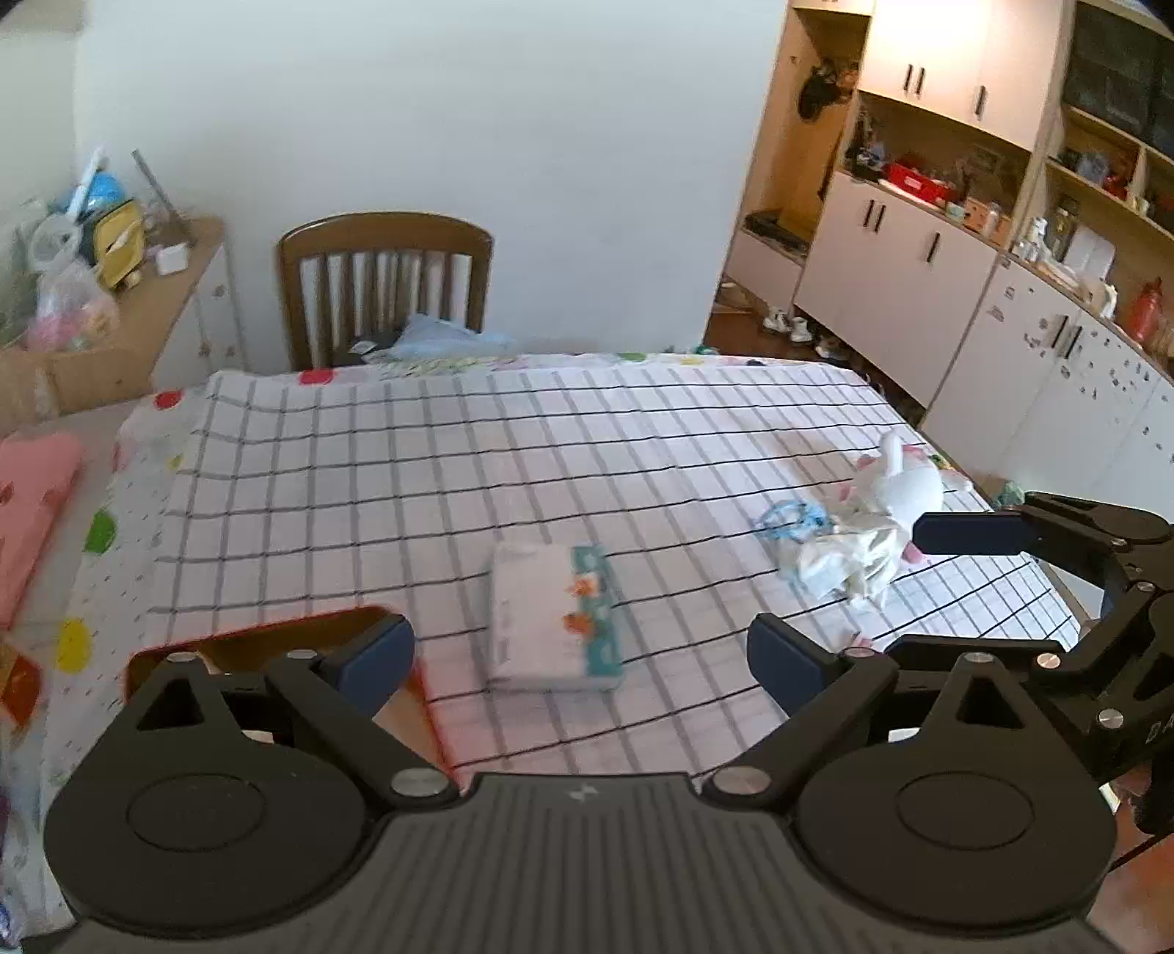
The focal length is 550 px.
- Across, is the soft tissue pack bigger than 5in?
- nope
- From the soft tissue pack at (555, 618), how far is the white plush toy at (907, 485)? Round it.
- 14in
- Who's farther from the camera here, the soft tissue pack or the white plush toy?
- the white plush toy
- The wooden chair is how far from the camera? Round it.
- 42in
